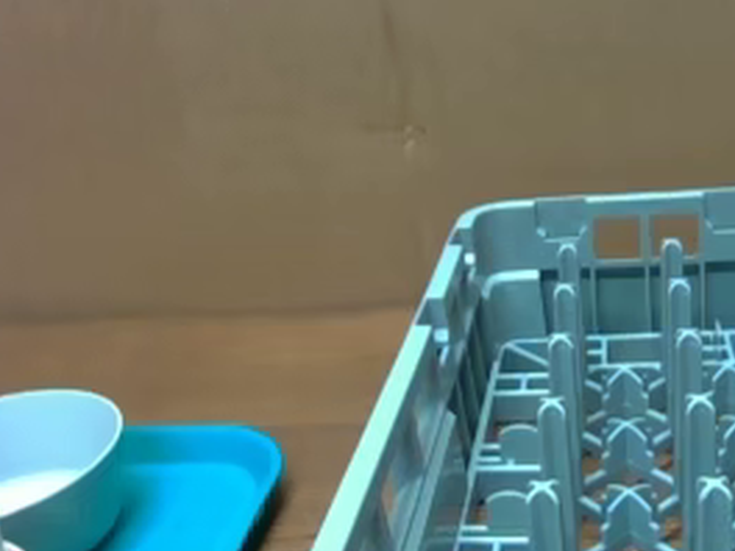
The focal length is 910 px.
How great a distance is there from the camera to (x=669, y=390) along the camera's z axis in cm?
41.7

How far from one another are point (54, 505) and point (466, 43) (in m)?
0.349

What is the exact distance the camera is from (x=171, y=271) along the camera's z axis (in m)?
0.693

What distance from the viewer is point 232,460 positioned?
47.7 centimetres

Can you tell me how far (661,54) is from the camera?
53.5 centimetres

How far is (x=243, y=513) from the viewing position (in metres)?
0.427

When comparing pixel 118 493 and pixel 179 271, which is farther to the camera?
pixel 179 271

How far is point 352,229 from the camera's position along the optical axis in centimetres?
64.0

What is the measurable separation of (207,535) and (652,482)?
207 millimetres

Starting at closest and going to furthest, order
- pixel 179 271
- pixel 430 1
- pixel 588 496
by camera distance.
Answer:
pixel 588 496, pixel 430 1, pixel 179 271

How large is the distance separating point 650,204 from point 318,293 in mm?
270

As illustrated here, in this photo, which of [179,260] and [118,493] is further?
[179,260]

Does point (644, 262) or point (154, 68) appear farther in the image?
point (154, 68)

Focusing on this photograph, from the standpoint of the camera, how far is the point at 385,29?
578 millimetres

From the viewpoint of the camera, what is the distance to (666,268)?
46.0cm

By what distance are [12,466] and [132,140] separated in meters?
0.254

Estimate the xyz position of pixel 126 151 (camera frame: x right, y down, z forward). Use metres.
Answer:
(-0.160, -0.083, 0.662)

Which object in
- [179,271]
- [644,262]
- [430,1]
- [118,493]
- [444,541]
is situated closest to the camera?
[444,541]

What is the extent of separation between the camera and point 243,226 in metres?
0.662

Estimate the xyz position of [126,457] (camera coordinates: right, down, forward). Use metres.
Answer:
(-0.124, 0.097, 0.501)

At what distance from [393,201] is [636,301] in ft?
0.627

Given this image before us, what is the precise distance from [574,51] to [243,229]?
10.32 inches

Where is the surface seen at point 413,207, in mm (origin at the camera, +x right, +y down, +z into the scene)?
(33, -46, 620)
